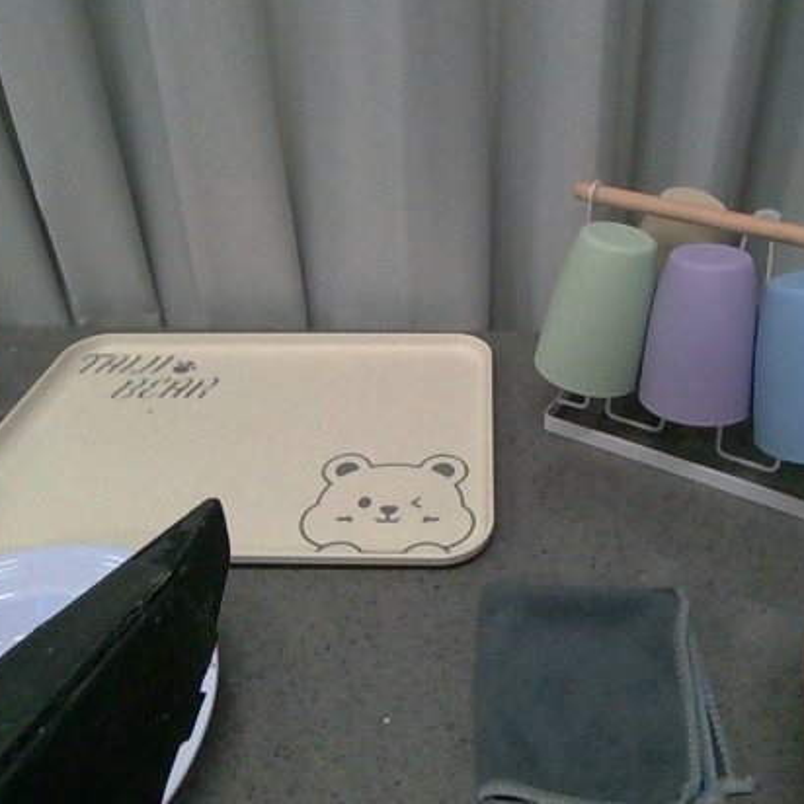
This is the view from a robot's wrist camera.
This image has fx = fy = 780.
Input: What forward advance puts the fingertips level with the grey cloth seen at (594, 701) (meters)?
Output: Approximately 0.177 m.
Input: Which direction and how far sideways to align the fingertips with the grey cloth (meters)?
Output: Right: 0.054 m.
Input: wrist camera vertical offset from the gripper axis to the grey cloth
Measure in meters.
Output: Down: 0.287 m.
